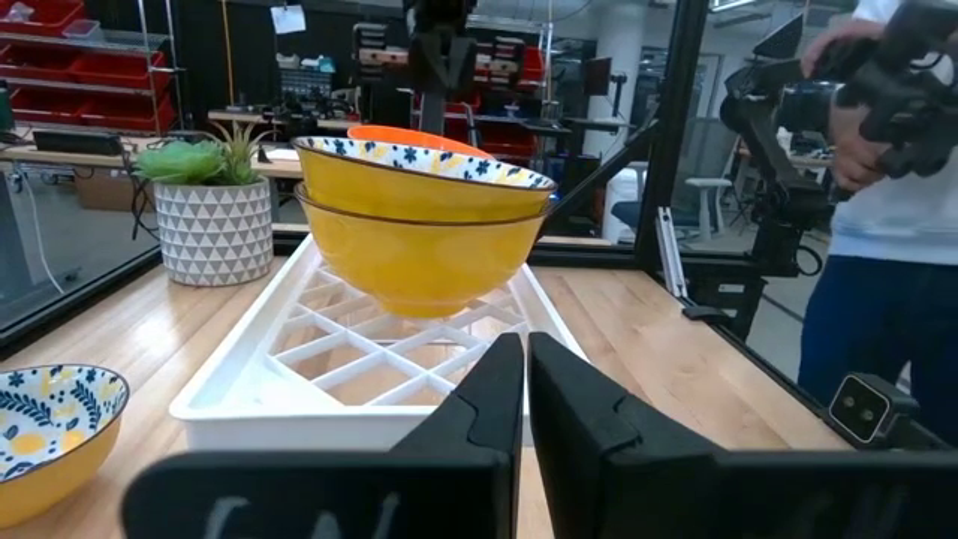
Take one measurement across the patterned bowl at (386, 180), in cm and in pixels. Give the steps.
True span ≈ 9.9 cm
Opposite edges: (304, 171), (546, 198)
Span in the image = √((546 − 304)² + (198 − 171)²) = 244 px
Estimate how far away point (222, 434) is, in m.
0.148
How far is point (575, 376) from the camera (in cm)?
8.2
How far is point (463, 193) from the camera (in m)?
0.180
